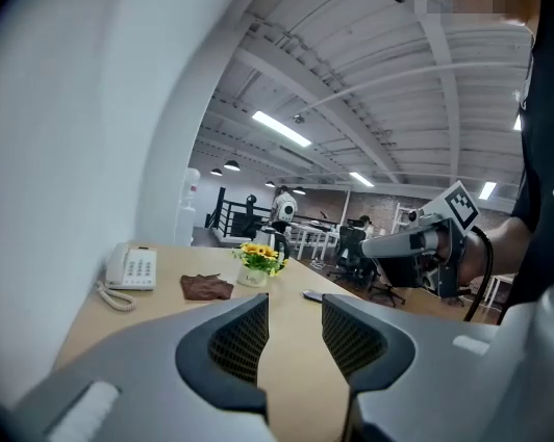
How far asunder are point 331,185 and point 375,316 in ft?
17.72

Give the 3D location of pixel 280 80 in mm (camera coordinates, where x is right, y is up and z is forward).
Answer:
(6, 1727, 1553)

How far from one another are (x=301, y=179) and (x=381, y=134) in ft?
10.09

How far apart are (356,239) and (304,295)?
1675mm

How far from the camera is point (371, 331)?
0.06 metres

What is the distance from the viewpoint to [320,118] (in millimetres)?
2667

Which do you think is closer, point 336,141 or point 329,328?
point 329,328

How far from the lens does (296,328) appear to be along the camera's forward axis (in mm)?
417

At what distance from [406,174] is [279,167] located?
13.342 ft

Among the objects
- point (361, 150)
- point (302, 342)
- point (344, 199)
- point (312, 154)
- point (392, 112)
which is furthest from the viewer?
point (344, 199)

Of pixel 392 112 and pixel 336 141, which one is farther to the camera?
pixel 336 141

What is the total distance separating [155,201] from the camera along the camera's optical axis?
3.129ft

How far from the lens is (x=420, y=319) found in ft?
0.17

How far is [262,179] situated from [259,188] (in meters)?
0.35

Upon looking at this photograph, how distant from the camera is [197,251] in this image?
0.83 metres

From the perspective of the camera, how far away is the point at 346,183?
15.743 ft

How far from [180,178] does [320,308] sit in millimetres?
1191

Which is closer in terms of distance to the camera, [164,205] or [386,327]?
[386,327]

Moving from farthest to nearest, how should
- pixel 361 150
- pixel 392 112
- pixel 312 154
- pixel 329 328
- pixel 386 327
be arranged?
pixel 312 154
pixel 361 150
pixel 392 112
pixel 329 328
pixel 386 327

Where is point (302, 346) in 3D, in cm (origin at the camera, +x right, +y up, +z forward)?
(6.0, -33.2, 34.3)

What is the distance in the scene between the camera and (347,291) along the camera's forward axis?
0.70 meters

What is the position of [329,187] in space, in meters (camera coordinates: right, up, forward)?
(1.765, 1.137, 5.048)

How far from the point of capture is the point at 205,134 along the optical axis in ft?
14.17
